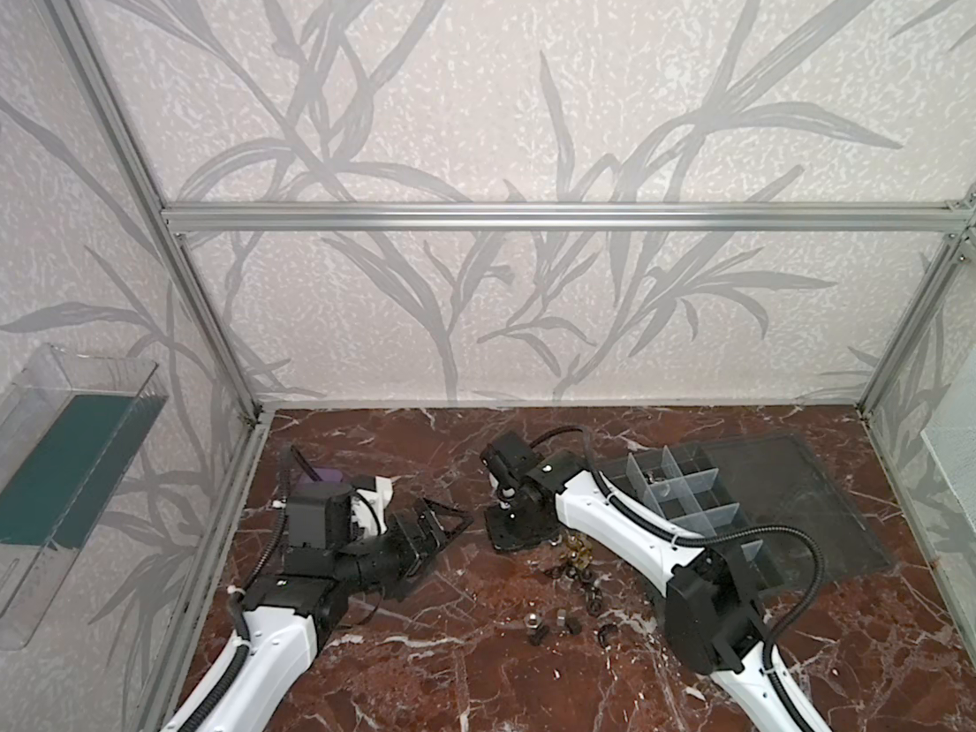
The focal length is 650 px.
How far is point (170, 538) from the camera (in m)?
1.02
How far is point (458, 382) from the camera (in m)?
1.25
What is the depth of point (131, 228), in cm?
92.7
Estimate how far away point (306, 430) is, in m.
1.22
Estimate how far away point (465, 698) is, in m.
0.88
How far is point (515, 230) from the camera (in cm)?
100.8
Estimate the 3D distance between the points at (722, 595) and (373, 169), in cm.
74.8
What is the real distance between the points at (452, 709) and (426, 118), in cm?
80.1
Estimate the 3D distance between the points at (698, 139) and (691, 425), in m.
0.50
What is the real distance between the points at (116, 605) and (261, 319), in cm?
51.2
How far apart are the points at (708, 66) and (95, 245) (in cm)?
83.4
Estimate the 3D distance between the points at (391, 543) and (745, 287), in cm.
74.2
